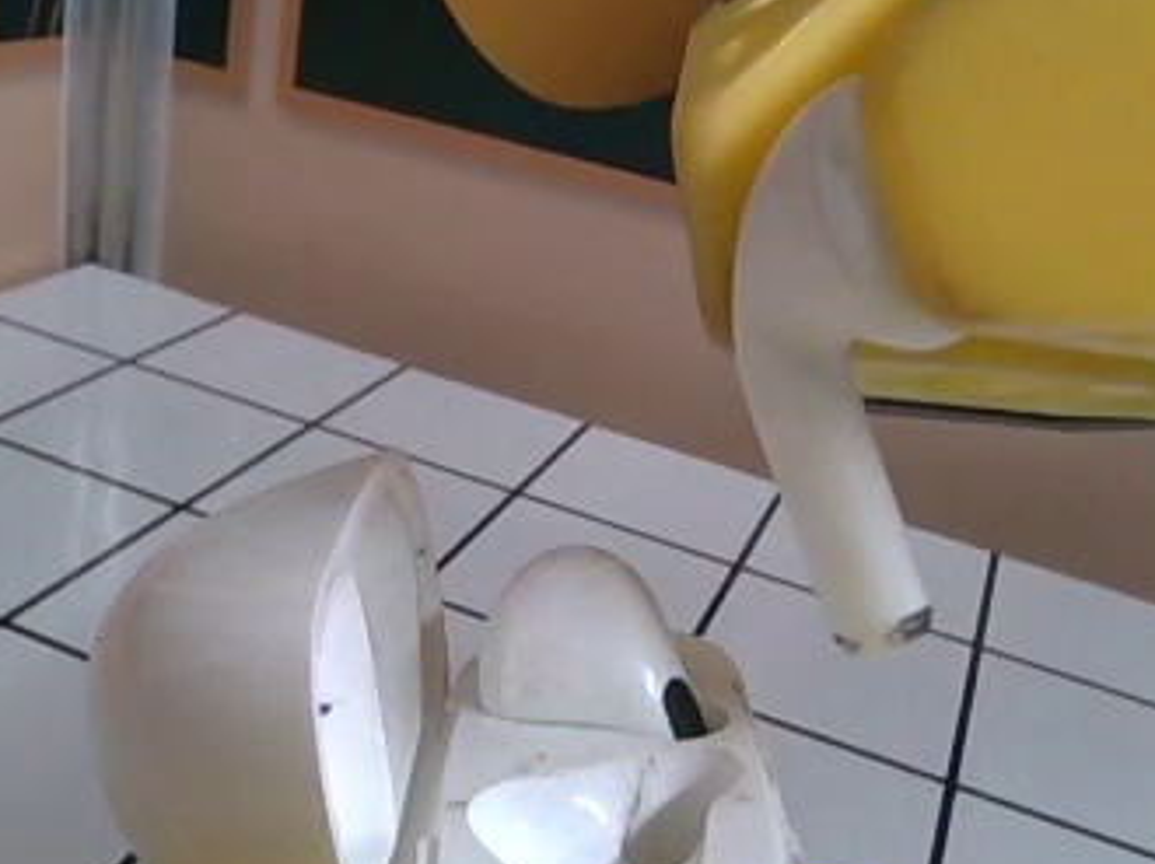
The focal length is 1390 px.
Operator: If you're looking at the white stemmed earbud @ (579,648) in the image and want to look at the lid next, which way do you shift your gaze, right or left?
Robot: left
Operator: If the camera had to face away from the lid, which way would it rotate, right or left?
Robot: right
